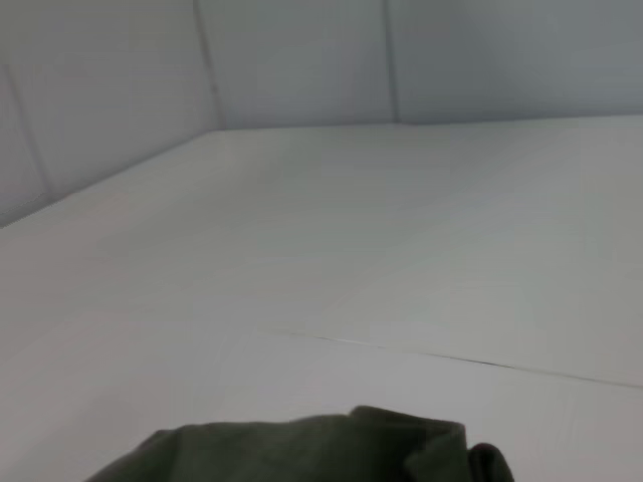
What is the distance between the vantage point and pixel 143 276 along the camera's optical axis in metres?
0.607

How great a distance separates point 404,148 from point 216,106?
477 millimetres

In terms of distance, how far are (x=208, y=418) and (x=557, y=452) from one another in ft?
0.671

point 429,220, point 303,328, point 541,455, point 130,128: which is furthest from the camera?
point 130,128

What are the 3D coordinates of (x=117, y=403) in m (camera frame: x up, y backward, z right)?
(-0.109, -0.417, -0.143)

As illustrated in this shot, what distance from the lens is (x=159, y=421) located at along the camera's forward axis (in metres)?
0.391

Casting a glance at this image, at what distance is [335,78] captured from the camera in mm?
1035

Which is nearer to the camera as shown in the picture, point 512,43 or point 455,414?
point 455,414

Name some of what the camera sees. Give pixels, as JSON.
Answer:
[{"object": "shirt", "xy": [302, 451]}]

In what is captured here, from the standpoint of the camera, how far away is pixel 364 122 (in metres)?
1.041

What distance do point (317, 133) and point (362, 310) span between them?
24.65 inches

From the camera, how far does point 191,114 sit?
114.3cm

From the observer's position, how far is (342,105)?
1050mm

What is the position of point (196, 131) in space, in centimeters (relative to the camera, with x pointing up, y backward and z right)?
(21.2, -115.9, -24.9)

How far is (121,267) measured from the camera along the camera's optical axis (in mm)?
640

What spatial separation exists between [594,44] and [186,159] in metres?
0.645

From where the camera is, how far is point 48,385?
0.453m

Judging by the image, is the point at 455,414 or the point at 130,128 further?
the point at 130,128
